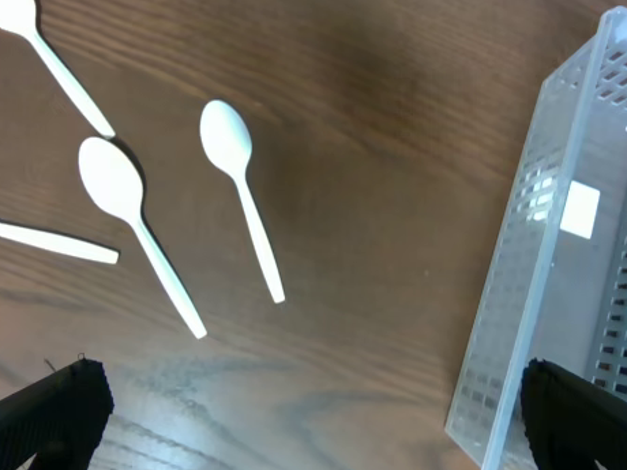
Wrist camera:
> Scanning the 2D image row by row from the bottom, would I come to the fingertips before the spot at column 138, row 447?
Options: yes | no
no
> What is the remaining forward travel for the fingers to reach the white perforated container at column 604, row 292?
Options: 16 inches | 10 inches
10 inches
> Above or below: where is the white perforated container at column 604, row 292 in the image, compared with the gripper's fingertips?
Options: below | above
above
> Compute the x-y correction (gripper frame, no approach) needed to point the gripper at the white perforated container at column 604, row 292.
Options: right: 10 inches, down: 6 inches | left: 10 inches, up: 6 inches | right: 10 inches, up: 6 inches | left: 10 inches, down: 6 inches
right: 10 inches, down: 6 inches
